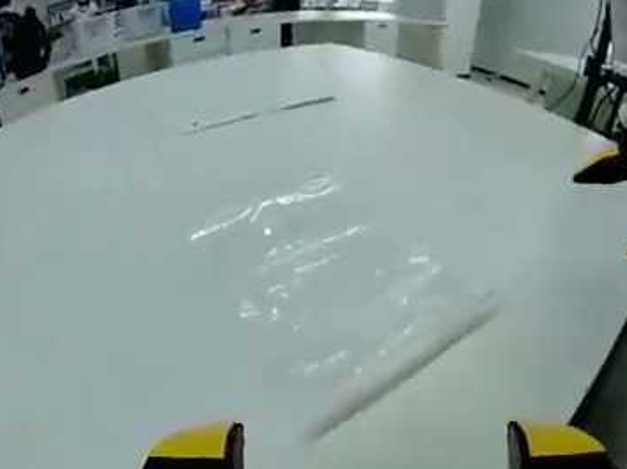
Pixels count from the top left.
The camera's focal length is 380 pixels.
(1) Quick one: depth of the spot at (390, 457) (centimeters)? Number only.
Solution: 17.7
(2) Could you figure out which of the zip bag at (349, 305) and the spot at (503, 177) is farther away?
Solution: spot at (503, 177)
(3) Identify the one closer to the camera: the spot at (461, 174) or the spot at (514, 404).
Solution: spot at (514, 404)
(4) From where the camera sits, does the spot at (480, 57) lie nearer than the spot at (101, 98)? Reply YES or NO.
Solution: NO
(5) is the spot at (218, 466) closer than 4 centimetres to the camera
Reply YES or NO.
Solution: NO
(6) Calculate the distance from the spot at (514, 404) to the zip bag at (349, 305). Answer in centimeters. Number only.
Solution: 13.6
